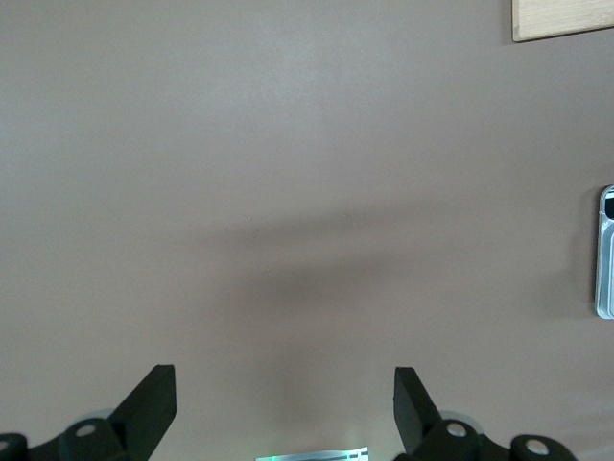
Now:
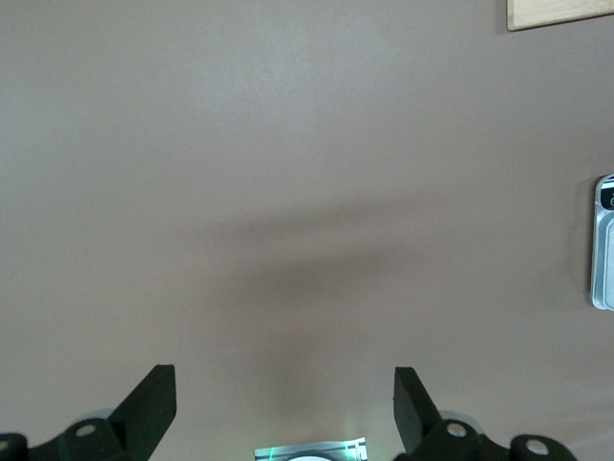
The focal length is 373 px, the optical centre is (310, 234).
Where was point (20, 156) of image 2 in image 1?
[27, 160]
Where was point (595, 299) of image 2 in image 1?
[599, 308]
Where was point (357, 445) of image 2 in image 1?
[359, 454]
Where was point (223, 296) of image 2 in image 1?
[226, 302]
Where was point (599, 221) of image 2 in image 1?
[603, 230]
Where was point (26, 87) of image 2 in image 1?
[35, 93]
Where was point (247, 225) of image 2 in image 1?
[252, 231]
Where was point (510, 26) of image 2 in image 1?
[516, 37]
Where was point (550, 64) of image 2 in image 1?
[554, 75]
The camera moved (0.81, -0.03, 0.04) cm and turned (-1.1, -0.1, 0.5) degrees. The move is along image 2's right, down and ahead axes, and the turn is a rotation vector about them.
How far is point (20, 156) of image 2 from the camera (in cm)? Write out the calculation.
Same point in image 1: (27, 160)
Lens distortion: small
Corrected for the turn = (27, 160) rotated by (1.1, 0.1, -0.5) degrees = (26, 155)
Disparity in x = 26 - 20 = 6 px, too small to triangulate
Estimated depth ≈ 50.1 cm
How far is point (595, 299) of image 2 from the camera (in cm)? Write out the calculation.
Same point in image 1: (599, 308)
Lens distortion: small
Corrected for the turn = (599, 308) rotated by (1.1, 0.1, -0.5) degrees = (600, 298)
Disparity in x = 600 - 595 = 5 px, too small to triangulate
Estimated depth ≈ 54.4 cm
